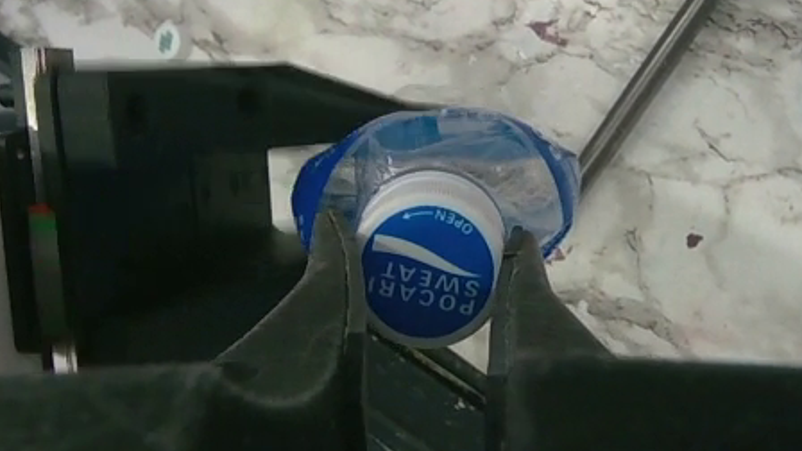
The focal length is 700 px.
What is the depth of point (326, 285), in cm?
10.5
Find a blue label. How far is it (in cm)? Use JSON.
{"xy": [426, 260], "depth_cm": 12.7}
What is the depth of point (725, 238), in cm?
38.2
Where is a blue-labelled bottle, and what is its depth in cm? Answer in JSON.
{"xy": [430, 185], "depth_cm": 13.6}
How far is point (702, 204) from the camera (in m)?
0.387
